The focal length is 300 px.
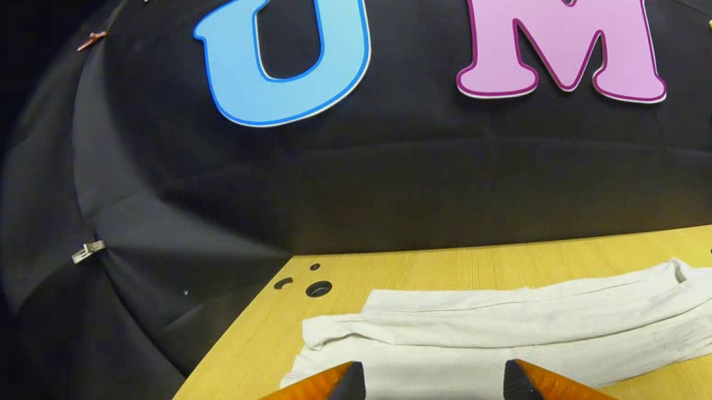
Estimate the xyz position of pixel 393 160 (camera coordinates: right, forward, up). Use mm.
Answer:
(58, 469, 73)

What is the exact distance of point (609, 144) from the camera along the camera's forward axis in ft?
1.098

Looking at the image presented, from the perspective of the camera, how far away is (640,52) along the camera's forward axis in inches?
9.15

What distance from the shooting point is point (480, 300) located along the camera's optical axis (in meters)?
0.384

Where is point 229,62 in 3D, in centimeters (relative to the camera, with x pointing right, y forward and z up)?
(-23.8, 42.8, 27.2)

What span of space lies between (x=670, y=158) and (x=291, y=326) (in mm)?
766

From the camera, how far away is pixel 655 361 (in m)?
0.149

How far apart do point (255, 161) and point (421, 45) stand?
360mm

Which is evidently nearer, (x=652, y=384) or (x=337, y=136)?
(x=652, y=384)

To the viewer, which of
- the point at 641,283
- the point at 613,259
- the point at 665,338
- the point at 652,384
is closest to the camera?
the point at 652,384

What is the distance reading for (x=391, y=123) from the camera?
433 mm

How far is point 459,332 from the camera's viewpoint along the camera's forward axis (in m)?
0.327

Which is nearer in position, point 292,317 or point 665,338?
point 665,338

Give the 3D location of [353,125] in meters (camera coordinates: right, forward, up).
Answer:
(-0.008, 0.450, 0.132)

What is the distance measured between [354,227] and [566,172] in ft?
1.354

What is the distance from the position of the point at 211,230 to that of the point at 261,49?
471mm

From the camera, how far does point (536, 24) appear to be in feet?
0.937

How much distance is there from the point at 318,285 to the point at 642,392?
57.4 centimetres

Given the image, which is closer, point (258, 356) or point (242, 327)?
point (258, 356)

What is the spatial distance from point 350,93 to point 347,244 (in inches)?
13.58

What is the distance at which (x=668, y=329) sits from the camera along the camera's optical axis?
176 mm

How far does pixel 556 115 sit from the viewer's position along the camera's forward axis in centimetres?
34.8

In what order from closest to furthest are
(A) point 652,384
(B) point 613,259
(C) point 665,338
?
(A) point 652,384
(C) point 665,338
(B) point 613,259
